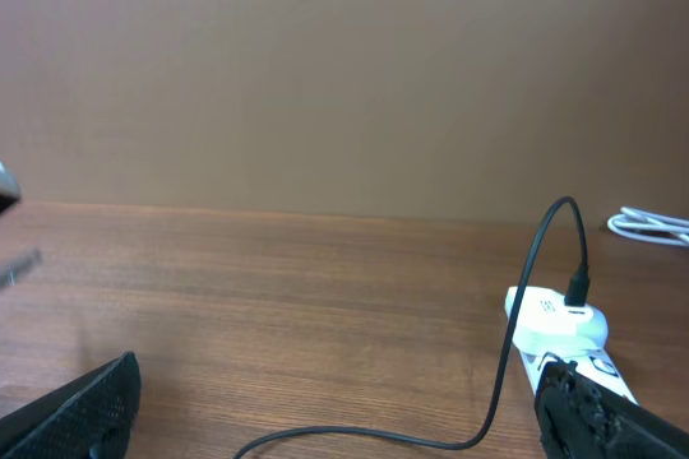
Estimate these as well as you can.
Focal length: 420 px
> Operator question: is the white adaptor to the gripper's left in this view?
No.
> Tell me whether the jaws would still fall short of the white adaptor once pushed 10 cm along their axis.
Yes.
